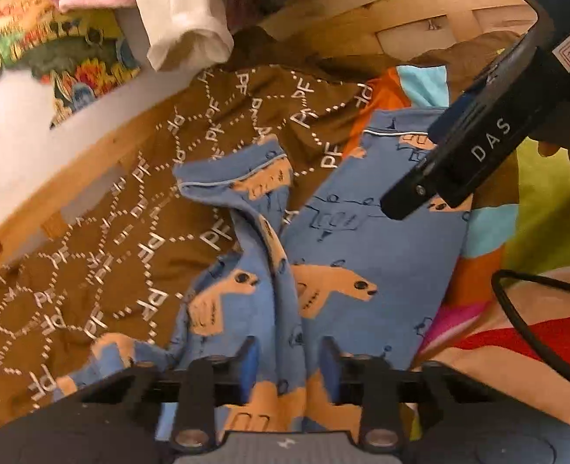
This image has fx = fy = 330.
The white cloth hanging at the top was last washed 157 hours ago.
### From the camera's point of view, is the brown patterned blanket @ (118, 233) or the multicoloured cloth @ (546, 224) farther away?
the brown patterned blanket

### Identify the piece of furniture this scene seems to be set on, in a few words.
a bed with a wooden frame

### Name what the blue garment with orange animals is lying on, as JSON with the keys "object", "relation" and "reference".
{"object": "blue garment with orange animals", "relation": "on", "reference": "brown patterned blanket"}

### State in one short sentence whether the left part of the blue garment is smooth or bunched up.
The left part of the blue garment is bunched up.

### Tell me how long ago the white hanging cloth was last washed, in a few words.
157 hours ago

